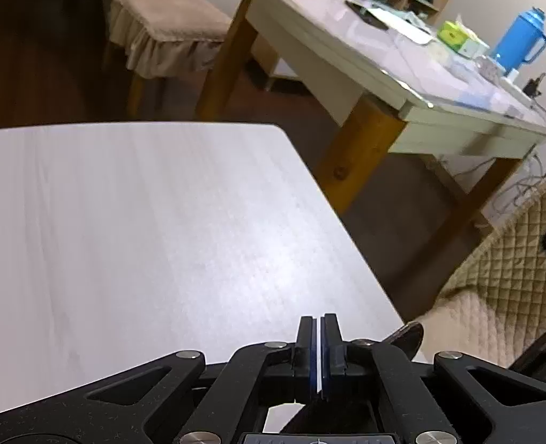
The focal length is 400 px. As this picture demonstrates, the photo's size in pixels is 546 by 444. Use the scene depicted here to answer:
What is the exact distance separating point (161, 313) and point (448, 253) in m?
1.564

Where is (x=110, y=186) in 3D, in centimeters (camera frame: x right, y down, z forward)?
(-17.4, -3.8, 40.4)

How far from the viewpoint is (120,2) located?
1316 millimetres

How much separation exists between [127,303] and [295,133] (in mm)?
1612

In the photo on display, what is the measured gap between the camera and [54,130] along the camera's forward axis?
16.67 inches

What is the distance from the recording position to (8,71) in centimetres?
140.9

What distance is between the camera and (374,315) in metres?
0.416

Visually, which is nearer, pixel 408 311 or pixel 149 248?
pixel 149 248

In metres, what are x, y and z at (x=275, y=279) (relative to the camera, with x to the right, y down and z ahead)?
(0.002, 0.058, 0.403)

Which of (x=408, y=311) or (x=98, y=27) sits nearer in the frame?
(x=408, y=311)

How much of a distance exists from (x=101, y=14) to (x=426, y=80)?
2.040 metres

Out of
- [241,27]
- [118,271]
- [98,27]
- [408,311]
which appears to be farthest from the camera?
[98,27]

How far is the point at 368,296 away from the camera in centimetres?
43.1

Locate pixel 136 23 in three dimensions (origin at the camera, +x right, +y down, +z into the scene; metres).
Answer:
(-0.499, -0.699, 1.249)

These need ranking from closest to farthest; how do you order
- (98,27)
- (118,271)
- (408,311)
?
1. (118,271)
2. (408,311)
3. (98,27)

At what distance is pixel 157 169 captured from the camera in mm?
445

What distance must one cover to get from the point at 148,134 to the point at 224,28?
1124 millimetres

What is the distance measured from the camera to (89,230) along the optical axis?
358 millimetres

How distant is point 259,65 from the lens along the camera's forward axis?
2123 millimetres

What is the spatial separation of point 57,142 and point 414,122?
0.664 metres

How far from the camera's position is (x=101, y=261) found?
13.48 inches

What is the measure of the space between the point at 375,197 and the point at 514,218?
38.26 inches

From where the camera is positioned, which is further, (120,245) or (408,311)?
(408,311)
